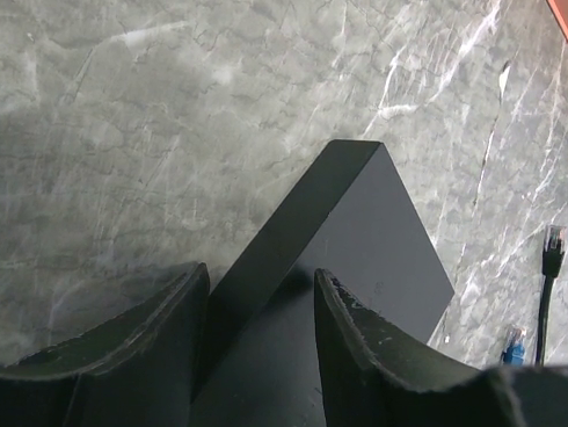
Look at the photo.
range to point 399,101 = 212 mm
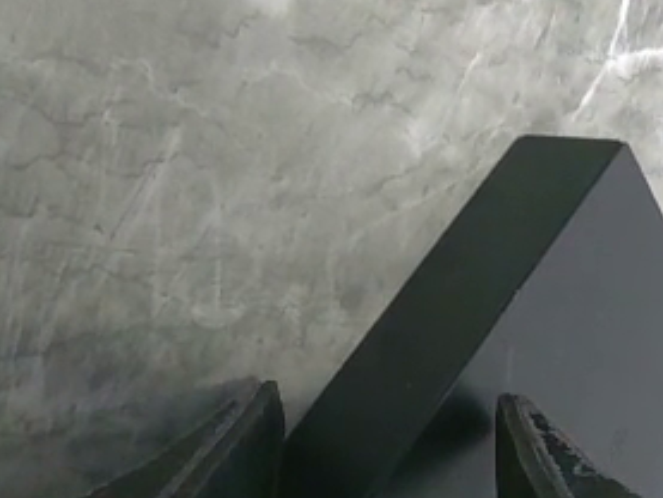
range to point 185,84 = 139 mm
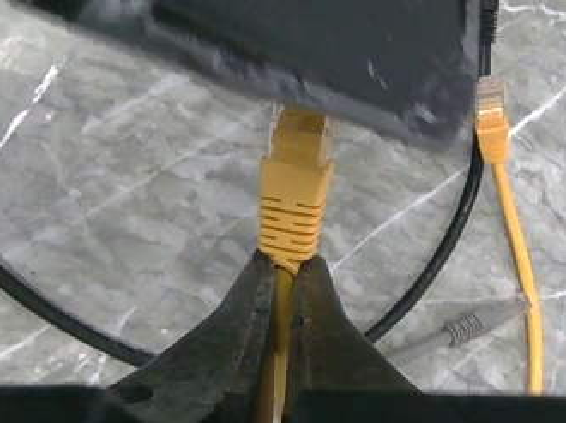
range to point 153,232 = 275 mm
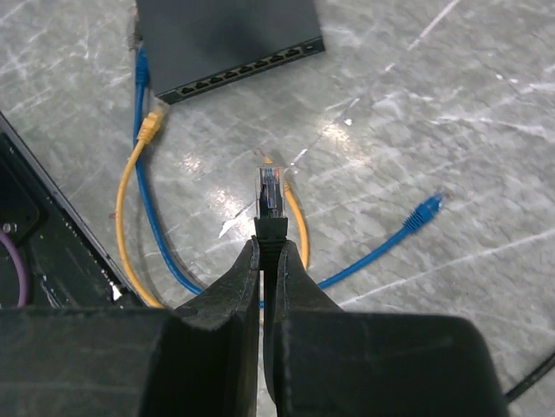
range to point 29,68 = 376 mm
